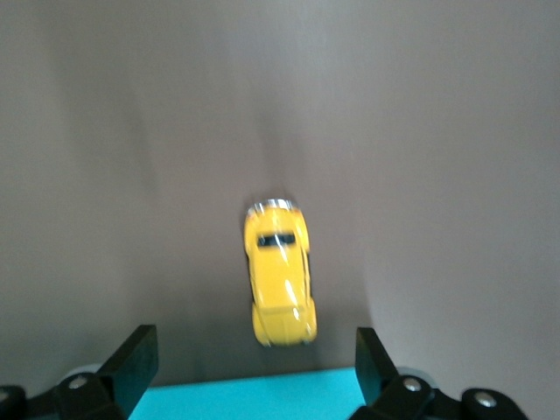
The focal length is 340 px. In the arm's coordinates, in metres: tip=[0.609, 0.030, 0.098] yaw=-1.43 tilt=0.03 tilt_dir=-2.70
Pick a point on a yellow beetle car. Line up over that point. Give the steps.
Yellow beetle car: pixel (276, 240)
Going straight down, the gripper lands at: (263, 291)
Gap right in the image ~ 0.009 m
Gap up in the image ~ 0.033 m
Image right, in the arm's axes = (cos(yaw), sin(yaw)) = (cos(-1.43), sin(-1.43)) = (0.140, -0.990)
Image up, in the arm's axes = (-sin(yaw), cos(yaw)) = (0.990, 0.140)
Move = gap right * image right + gap up * image up = 0.009 * (0.140, -0.990) + 0.033 * (0.990, 0.140) = (0.034, -0.004) m
New position = tip + move = (0.609, 0.030) + (0.034, -0.004) = (0.643, 0.026) m
Length of the move = sqrt(0.034**2 + (-0.004)**2) = 0.034 m
Lined up already (within 0.02 m)? 0.034 >= 0.02, so no
